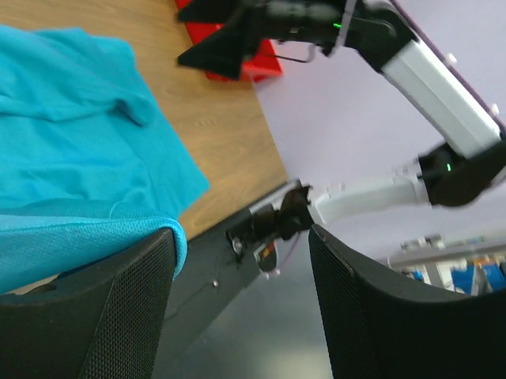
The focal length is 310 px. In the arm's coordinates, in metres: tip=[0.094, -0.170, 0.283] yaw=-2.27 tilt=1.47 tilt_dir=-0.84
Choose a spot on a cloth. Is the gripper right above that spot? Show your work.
Cloth: pixel (97, 167)
Where the gripper would land: (12, 298)
Error right in the picture ≈ 0.037 m
Error up in the picture ≈ 0.167 m
Picture right, in the arm's axes = (cos(yaw), sin(yaw)) = (cos(-2.27), sin(-2.27)) = (-0.644, -0.765)
Picture up, in the arm's axes = (-sin(yaw), cos(yaw)) = (0.765, -0.644)
Move = error right * picture right + error up * picture up = 0.037 * (-0.644, -0.765) + 0.167 * (0.765, -0.644) = (0.104, -0.136) m
Goal = tip + move = (0.094, -0.170) + (0.104, -0.136) = (0.198, -0.306) m
Distance to move = sqrt(0.104^2 + (-0.136)^2) = 0.171 m
Lined up (within 0.02 m)? 0.171 >= 0.02, so no
